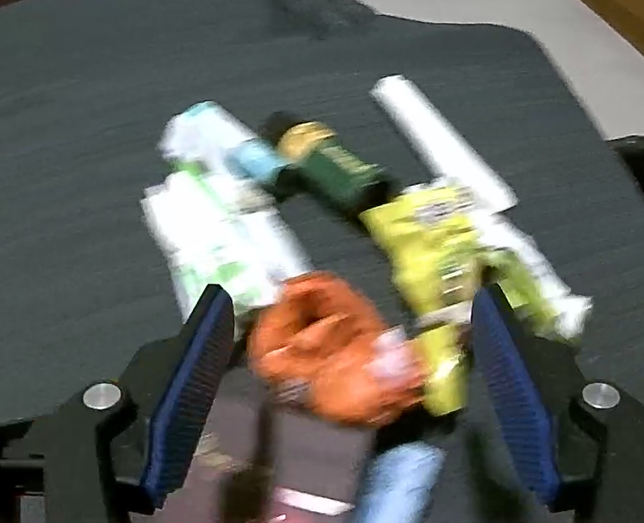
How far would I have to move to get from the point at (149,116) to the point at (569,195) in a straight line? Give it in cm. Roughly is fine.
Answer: 21 cm
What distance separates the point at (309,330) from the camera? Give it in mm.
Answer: I'd estimate 149 mm.
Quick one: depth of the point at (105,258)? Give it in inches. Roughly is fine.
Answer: That's 8 in.
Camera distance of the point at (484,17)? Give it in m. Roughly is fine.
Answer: Around 1.32 m.
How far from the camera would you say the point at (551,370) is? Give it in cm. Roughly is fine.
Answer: It's roughly 9 cm from the lens.
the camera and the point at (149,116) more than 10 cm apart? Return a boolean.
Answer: true
